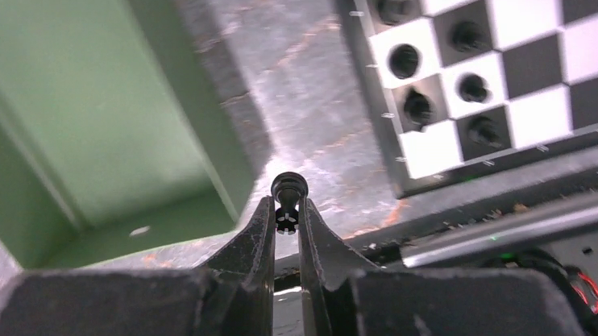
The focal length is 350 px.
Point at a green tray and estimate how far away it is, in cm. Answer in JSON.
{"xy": [102, 175], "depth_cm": 28.6}
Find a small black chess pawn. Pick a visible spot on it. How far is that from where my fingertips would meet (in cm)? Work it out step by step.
Where the fingertips would meet: at (287, 207), depth: about 14.9 cm
Small black chess pawn: at (473, 92), depth: about 20.3 cm
Forward = object depth - fingertip depth = 20.3 - 14.9 = 5.4 cm
Right of the fingertips: about 10.8 cm
Down from the fingertips: about -6.1 cm
Total distance = sqrt(forward^2 + right^2 + down^2) = sqrt(5.4^2 + 10.8^2 + (-6.1)^2) = 13.5 cm
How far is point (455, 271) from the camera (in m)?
0.035
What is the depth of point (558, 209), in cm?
25.5
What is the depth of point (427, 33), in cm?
19.6
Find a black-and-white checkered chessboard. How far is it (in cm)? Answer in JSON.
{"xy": [554, 60], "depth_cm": 19.3}
